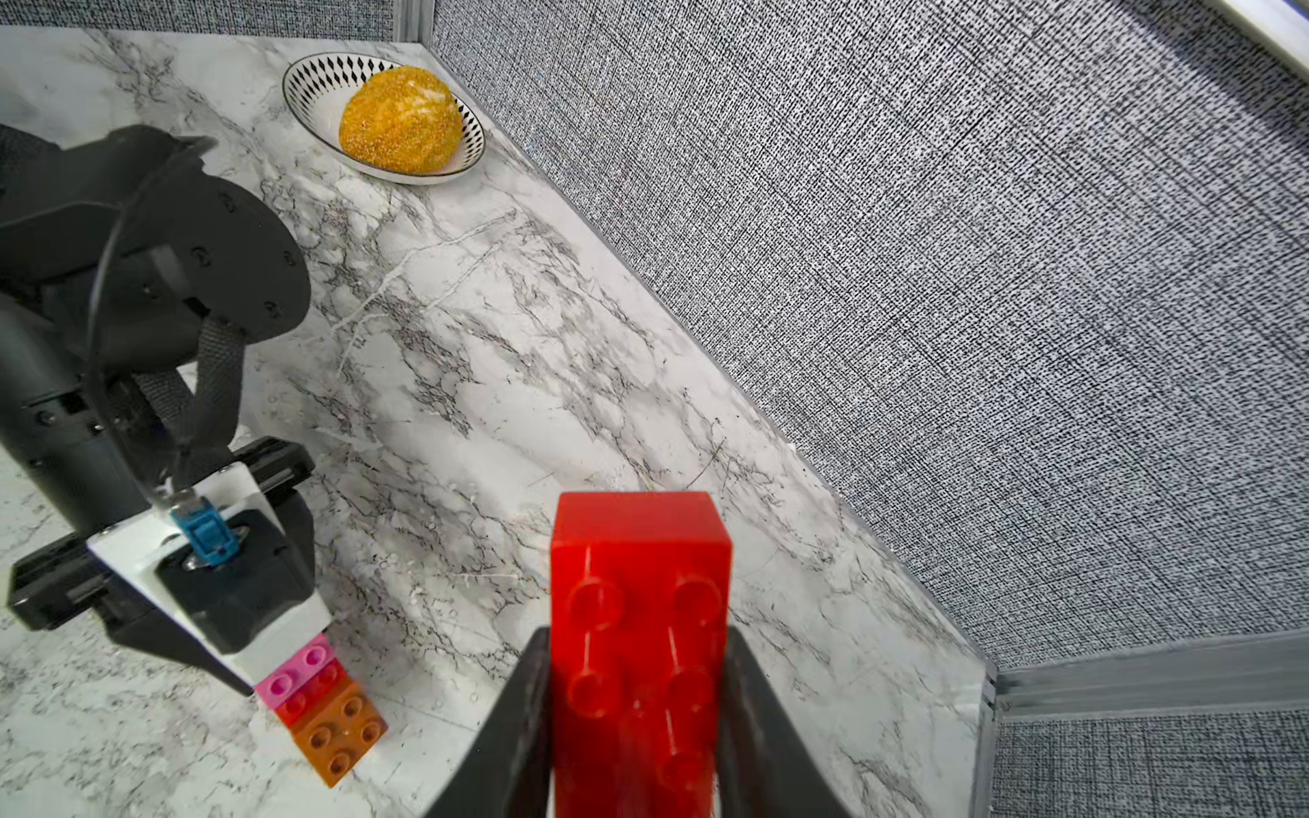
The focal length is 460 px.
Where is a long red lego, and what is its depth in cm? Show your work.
Pixel: (638, 549)
Endpoints: (551, 655), (723, 655)
Size in pixels = 723 - 551 = 172 px
Real size ≈ 3.0 cm
Depth = focal length × real size / size in pixels = 460 × 3.0 / 172 = 8.0 cm
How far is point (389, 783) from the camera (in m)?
0.277
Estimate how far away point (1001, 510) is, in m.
0.498
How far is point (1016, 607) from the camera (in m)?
0.527
